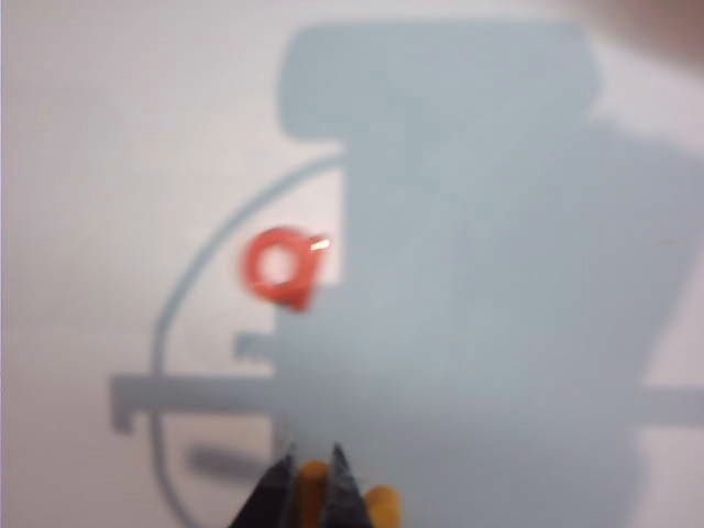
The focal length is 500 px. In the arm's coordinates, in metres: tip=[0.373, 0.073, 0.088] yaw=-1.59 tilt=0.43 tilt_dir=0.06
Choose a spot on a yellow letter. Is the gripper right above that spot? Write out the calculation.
Yellow letter: at (314, 484)
Spot straight below the gripper: (337, 365)
Offset right in the picture ≈ 0.000 m
Offset up in the picture ≈ -0.006 m
Picture right, in the arm's axes = (cos(yaw), sin(yaw)) = (cos(-1.59), sin(-1.59)) = (-0.019, -1.000)
Picture up, in the arm's axes = (-sin(yaw), cos(yaw)) = (1.000, -0.019)
Move = offset right × picture right + offset up × picture up = 0.000 × (-0.019, -1.000) + (-0.006) × (1.000, -0.019) = (-0.006, 0.000) m
New position = tip + move = (0.373, 0.073) + (-0.006, 0.000) = (0.367, 0.073) m
Distance to move = √((-0.006)² + 0.000²) = 0.006 m
Lined up (within 0.02 m)? 0.006 < 0.02, so yes
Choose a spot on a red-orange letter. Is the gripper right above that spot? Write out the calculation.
Red-orange letter: at (284, 267)
Spot straight below the gripper: (337, 365)
Offset right in the picture ≈ -0.016 m
Offset up in the picture ≈ 0.030 m
Picture right, in the arm's axes = (cos(yaw), sin(yaw)) = (cos(-1.59), sin(-1.59)) = (-0.019, -1.000)
Picture up, in the arm's axes = (-sin(yaw), cos(yaw)) = (1.000, -0.019)
Move = offset right × picture right + offset up × picture up = -0.016 × (-0.019, -1.000) + 0.030 × (1.000, -0.019) = (0.030, 0.015) m
New position = tip + move = (0.373, 0.073) + (0.030, 0.015) = (0.403, 0.088) m
Distance to move = √(0.030² + 0.015²) = 0.034 m
Lined up (within 0.02 m)? 0.034 ≥ 0.02, so no
